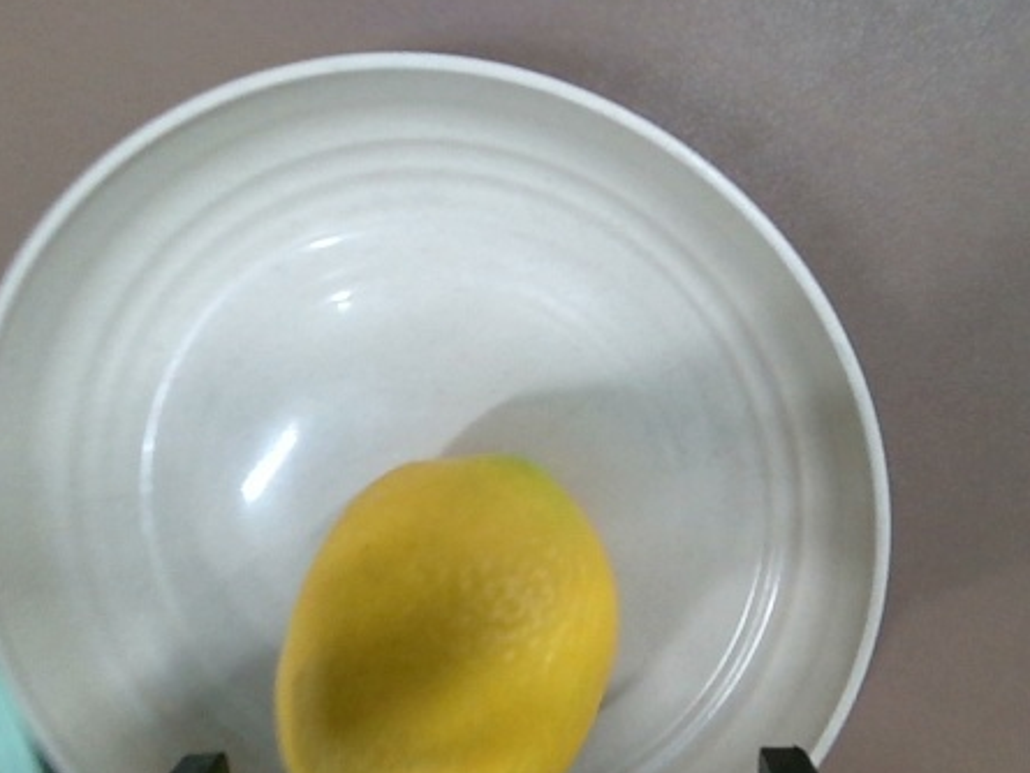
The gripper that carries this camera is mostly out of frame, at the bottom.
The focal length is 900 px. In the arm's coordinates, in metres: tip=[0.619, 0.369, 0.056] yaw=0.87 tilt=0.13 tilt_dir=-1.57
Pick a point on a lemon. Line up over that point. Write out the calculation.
Lemon: pixel (445, 665)
Going straight down, the gripper lands at: (497, 762)
Error right in the picture ≈ -0.007 m
Error up in the picture ≈ 0.023 m
Picture right, in the arm's axes = (cos(yaw), sin(yaw)) = (cos(0.87), sin(0.87)) = (0.645, 0.764)
Picture up, in the arm's axes = (-sin(yaw), cos(yaw)) = (-0.764, 0.645)
Move = error right * picture right + error up * picture up = -0.007 * (0.645, 0.764) + 0.023 * (-0.764, 0.645) = (-0.022, 0.009) m
New position = tip + move = (0.619, 0.369) + (-0.022, 0.009) = (0.597, 0.378) m
Length of the move = sqrt((-0.022)^2 + 0.009^2) = 0.024 m
Already lined up (within 0.02 m)? 0.024 >= 0.02, so no
